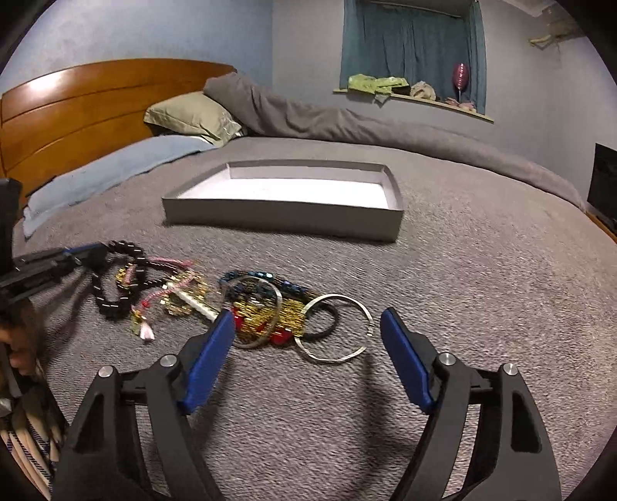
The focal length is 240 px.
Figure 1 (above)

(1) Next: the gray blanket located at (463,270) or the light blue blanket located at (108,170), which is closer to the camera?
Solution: the gray blanket
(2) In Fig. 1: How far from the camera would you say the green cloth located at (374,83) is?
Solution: about 173.5 centimeters
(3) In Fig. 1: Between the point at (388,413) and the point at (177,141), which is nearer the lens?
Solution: the point at (388,413)
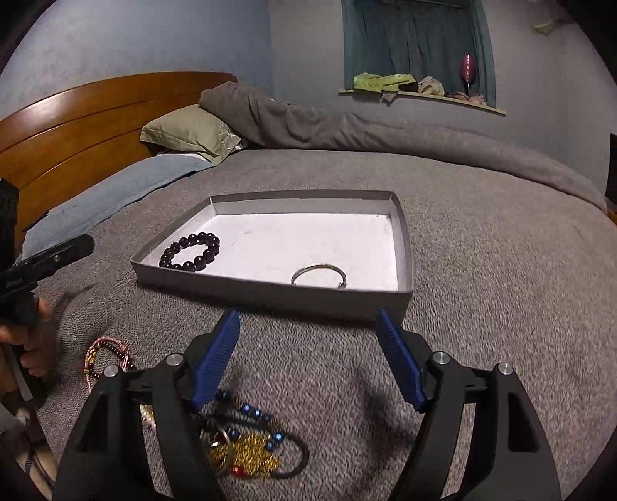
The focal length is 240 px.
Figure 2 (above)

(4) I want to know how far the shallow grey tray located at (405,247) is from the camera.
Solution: about 20.4 centimeters
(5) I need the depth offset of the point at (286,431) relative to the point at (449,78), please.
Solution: about -161.4 centimeters
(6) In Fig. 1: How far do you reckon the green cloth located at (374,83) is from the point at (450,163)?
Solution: about 166.7 centimeters
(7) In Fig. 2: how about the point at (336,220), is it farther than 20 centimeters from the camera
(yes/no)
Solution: yes
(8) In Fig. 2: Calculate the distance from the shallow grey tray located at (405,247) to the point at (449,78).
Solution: about 289.3 centimeters
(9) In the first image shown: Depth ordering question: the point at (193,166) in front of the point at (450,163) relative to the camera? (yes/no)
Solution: yes
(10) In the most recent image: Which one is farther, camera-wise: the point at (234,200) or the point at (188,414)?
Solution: the point at (234,200)
